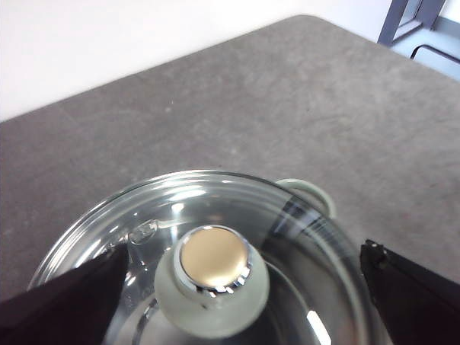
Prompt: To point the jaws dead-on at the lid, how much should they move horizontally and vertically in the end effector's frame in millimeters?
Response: 2mm to the left and 52mm down

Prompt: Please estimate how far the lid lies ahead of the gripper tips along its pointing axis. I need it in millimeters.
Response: 57mm

